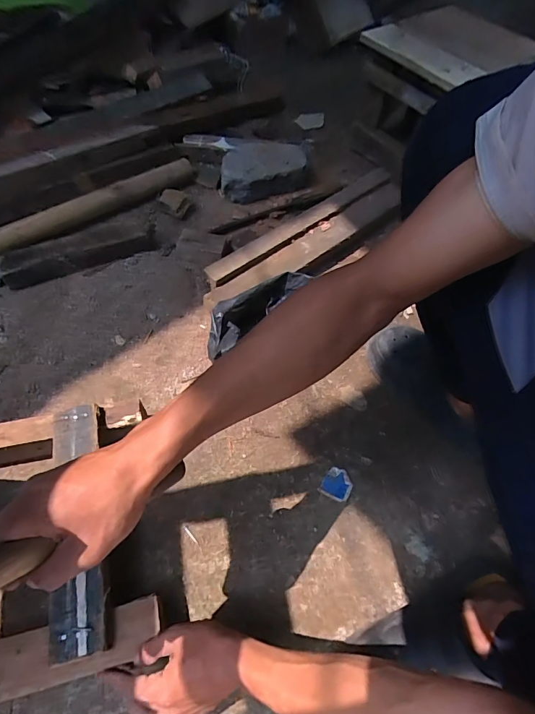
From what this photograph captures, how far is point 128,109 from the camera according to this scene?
3.291ft

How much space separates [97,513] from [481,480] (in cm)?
58.1

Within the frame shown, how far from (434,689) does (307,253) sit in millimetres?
721

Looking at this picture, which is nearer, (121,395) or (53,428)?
(53,428)

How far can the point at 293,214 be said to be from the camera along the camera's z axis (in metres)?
0.932

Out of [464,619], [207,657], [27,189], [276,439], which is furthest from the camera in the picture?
[27,189]

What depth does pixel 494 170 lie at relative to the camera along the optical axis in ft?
0.908

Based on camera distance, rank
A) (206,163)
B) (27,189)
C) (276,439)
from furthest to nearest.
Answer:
(206,163) → (27,189) → (276,439)

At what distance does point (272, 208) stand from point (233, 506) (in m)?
0.677

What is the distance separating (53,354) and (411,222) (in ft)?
2.019

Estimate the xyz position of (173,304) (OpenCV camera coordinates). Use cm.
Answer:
(-17.6, -9.8, 77.8)

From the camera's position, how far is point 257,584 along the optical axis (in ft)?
1.751

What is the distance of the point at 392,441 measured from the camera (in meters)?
0.670

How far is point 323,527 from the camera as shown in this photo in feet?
1.900

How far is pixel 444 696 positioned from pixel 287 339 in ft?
0.864

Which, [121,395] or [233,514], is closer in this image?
[233,514]

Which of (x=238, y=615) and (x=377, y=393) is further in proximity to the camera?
(x=377, y=393)

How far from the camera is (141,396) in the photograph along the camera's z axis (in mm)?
671

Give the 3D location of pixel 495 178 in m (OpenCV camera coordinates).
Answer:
(0.150, -0.118, 0.275)

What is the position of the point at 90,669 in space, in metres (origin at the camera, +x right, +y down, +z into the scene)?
(-0.189, 0.335, 0.434)

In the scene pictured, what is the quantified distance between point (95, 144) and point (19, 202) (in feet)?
0.656

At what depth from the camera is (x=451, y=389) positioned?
27.49 inches

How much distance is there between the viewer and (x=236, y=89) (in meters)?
1.228
